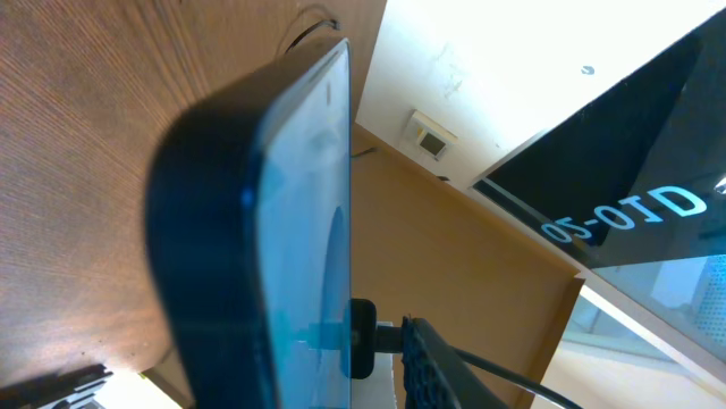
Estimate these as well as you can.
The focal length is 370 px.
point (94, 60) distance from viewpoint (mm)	225
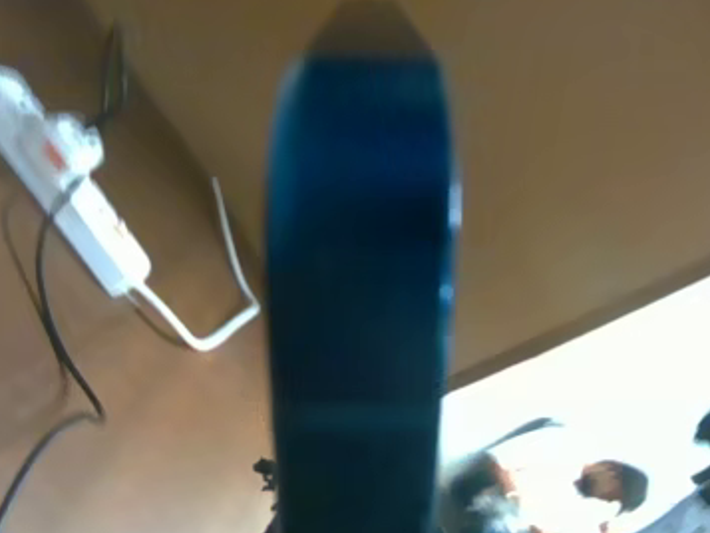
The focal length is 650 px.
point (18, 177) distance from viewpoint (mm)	535
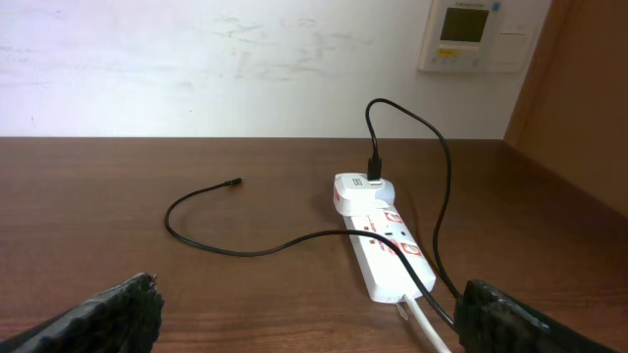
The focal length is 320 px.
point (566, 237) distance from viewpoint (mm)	406
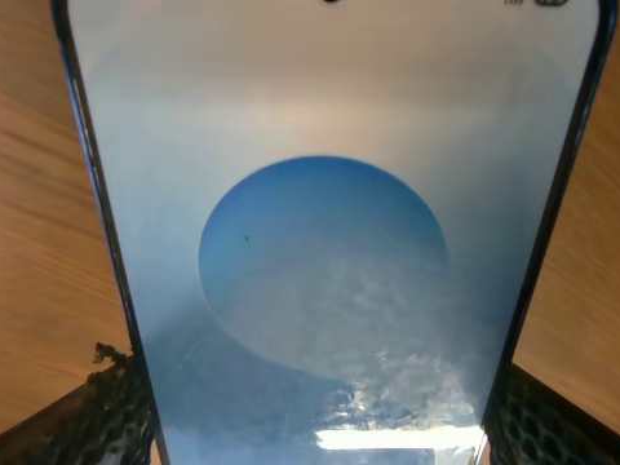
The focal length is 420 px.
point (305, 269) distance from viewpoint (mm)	77
